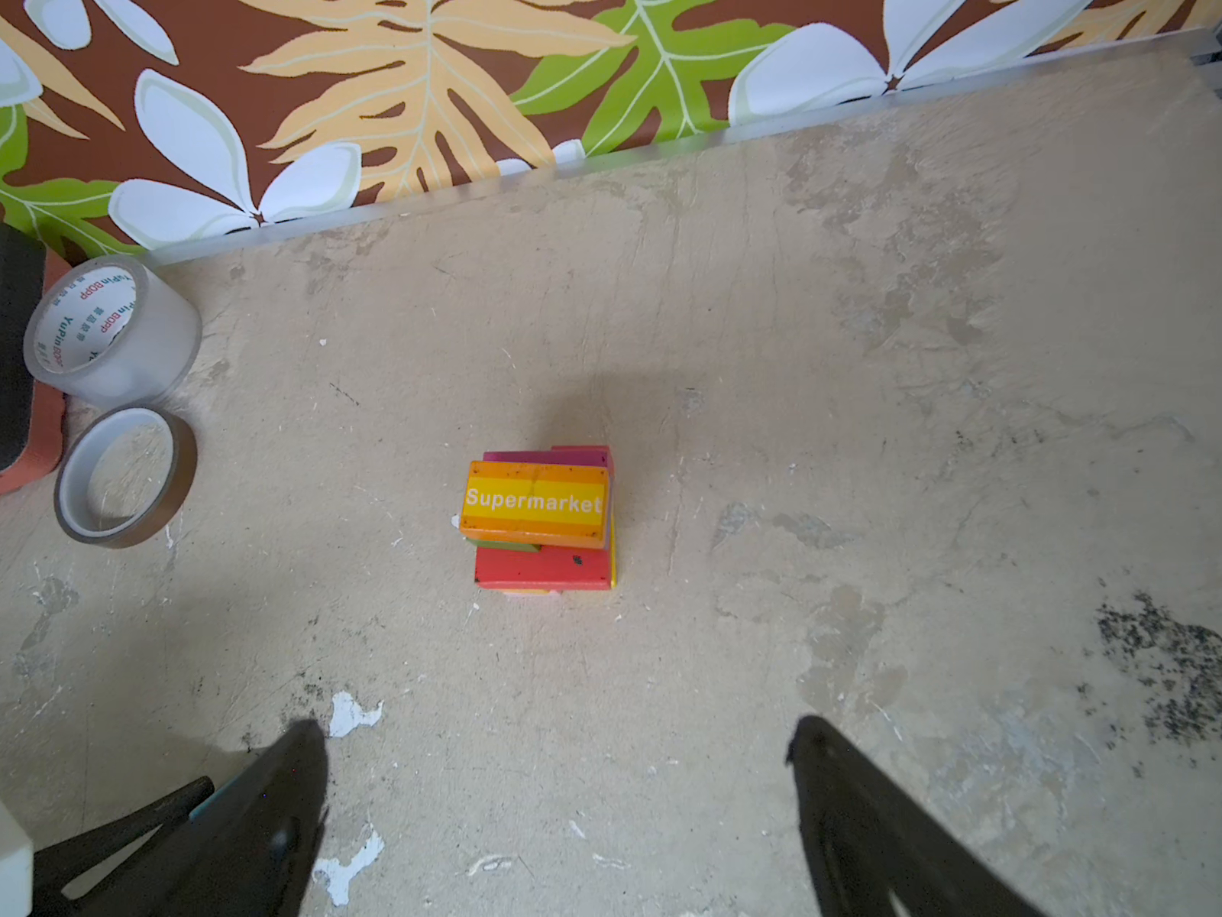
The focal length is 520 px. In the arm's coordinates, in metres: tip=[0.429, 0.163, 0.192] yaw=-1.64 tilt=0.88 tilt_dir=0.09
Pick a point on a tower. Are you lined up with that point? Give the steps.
Tower: at (538, 522)
Spot straight below the gripper: (616, 710)
Offset right in the picture ≈ -0.022 m
Offset up in the picture ≈ 0.066 m
Picture right, in the arm's axes = (cos(yaw), sin(yaw)) = (cos(-1.64), sin(-1.64)) = (-0.069, -0.998)
Picture up, in the arm's axes = (-sin(yaw), cos(yaw)) = (0.998, -0.069)
Move = offset right · picture right + offset up · picture up = -0.022 · (-0.069, -0.998) + 0.066 · (0.998, -0.069) = (0.067, 0.017) m
Target = tip + move = (0.429, 0.163) + (0.067, 0.017) = (0.496, 0.180) m
Length of the move = √(0.067² + 0.017²) = 0.069 m
Lined up (within 0.02 m)? 0.069 ≥ 0.02, so no
